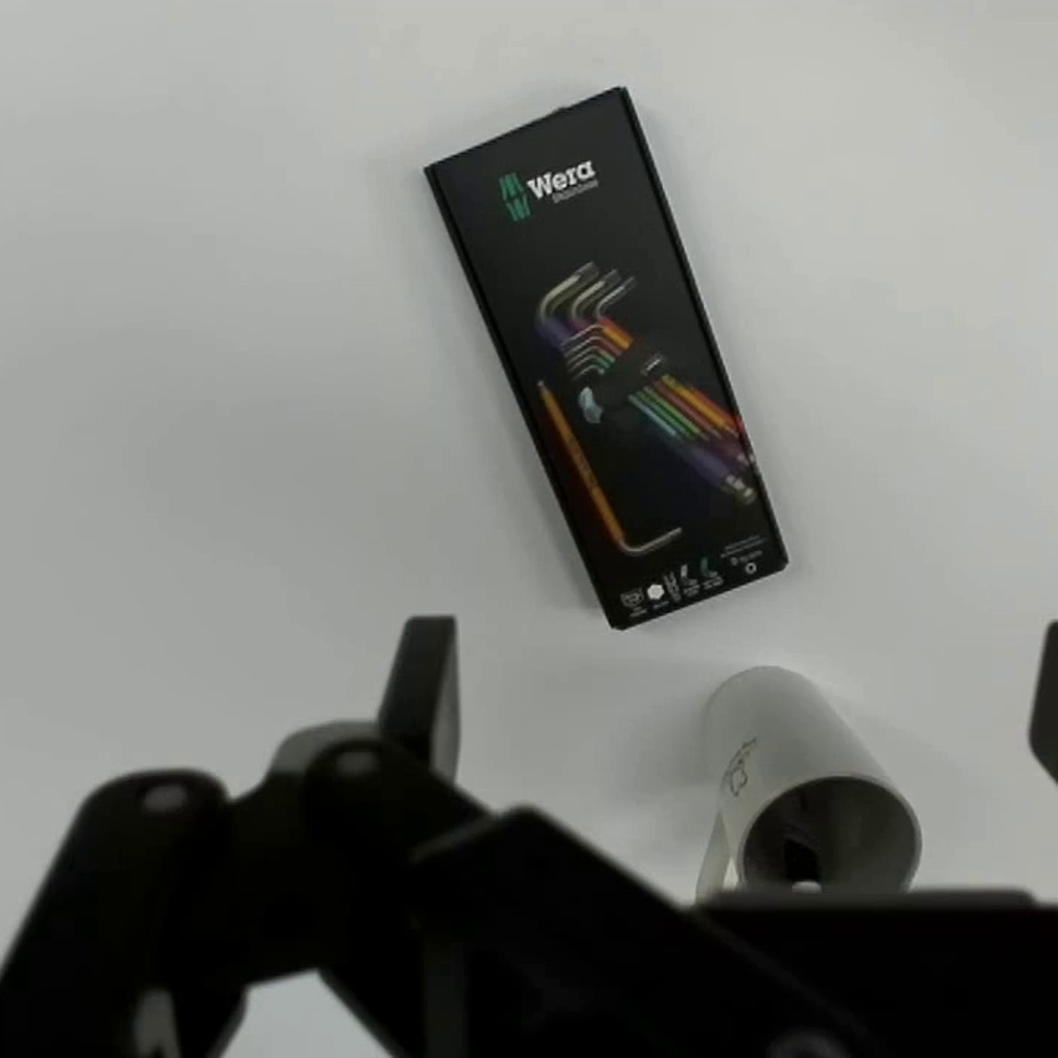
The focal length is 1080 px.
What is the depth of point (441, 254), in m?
0.519
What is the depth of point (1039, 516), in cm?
57.7
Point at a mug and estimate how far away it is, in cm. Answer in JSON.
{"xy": [816, 825], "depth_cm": 53.0}
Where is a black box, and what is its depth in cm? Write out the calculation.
Location: (554, 207)
Endpoints: (524, 126), (705, 597)
Apparent size = sqrt((705 - 524)^2 + (597 - 126)^2) = 505 px
Real size ≈ 24.0 cm
Distance = focal length * real size / apparent size = 1080 * 24.0 / 505 = 51.3 cm
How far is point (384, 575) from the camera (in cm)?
56.8
